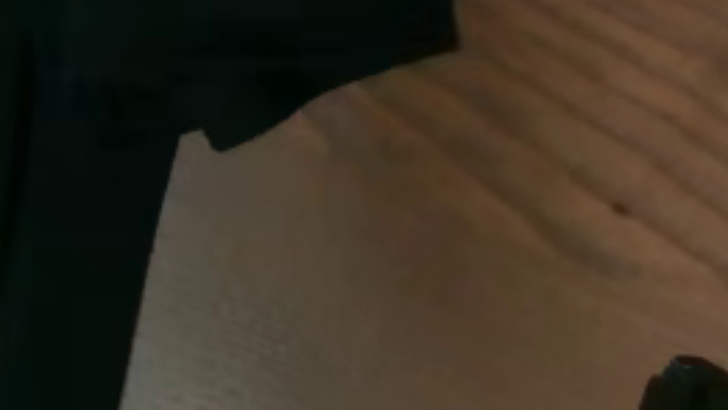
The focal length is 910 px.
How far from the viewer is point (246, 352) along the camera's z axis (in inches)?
10.92

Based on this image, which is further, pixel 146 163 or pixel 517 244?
pixel 517 244

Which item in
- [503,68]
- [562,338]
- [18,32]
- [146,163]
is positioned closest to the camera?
[18,32]

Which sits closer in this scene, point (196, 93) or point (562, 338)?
point (196, 93)

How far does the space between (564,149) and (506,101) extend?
0.02m

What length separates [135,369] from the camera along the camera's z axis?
271 millimetres

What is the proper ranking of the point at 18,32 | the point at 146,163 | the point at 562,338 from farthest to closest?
the point at 562,338, the point at 146,163, the point at 18,32

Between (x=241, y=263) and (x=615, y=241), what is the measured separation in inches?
4.48

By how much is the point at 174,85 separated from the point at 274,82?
2.6cm

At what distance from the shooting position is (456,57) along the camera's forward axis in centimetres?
26.3

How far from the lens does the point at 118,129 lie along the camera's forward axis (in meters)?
0.23

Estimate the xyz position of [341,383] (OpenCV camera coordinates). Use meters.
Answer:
(-0.008, 0.054, 0.288)

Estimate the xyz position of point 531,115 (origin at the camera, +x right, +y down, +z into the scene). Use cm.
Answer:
(4.8, -2.7, 27.4)

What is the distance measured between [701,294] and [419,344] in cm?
9.0

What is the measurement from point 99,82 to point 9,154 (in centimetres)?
3.4

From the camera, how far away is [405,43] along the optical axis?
24.4 centimetres

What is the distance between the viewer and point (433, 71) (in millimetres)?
263

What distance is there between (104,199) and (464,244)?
10.8 cm

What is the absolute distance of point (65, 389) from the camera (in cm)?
26.1

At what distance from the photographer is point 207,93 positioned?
0.22 metres

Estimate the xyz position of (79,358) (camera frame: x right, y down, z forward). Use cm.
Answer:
(-8.2, 4.4, 26.0)

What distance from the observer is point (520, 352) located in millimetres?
298

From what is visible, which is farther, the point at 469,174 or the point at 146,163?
the point at 469,174
